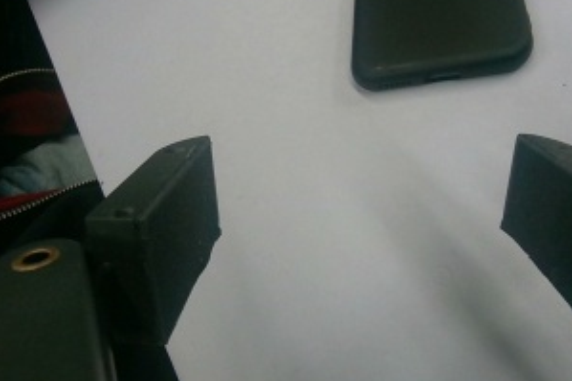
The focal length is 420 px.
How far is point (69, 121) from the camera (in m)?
0.32
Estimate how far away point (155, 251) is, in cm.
7.1
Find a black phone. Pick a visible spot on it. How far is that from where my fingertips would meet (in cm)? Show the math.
Where the fingertips would meet: at (365, 194), depth ≈ 11.2 cm
Black phone: at (440, 29), depth ≈ 18.3 cm
Ahead = object depth - fingertip depth = 18.3 - 11.2 = 7.1 cm
Right of the fingertips ≈ 3.9 cm
Down from the fingertips ≈ -6.8 cm
Distance = sqrt(ahead^2 + right^2 + down^2) = sqrt(7.1^2 + 3.9^2 + (-6.8)^2) = 10.6 cm
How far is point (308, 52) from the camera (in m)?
0.22
